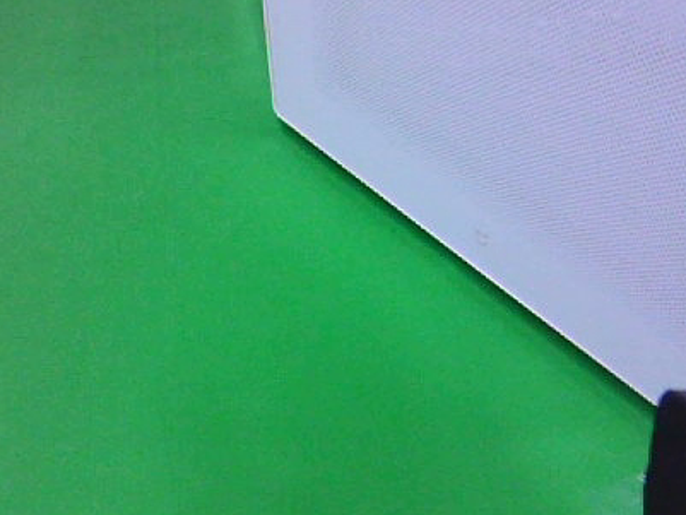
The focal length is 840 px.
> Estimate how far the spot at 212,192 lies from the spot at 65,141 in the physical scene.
~11.1 centimetres
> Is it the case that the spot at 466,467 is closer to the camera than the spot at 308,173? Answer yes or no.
yes
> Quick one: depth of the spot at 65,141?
~53.5 centimetres
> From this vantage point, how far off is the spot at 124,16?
~62.3 centimetres
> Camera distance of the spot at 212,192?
~50.1 centimetres
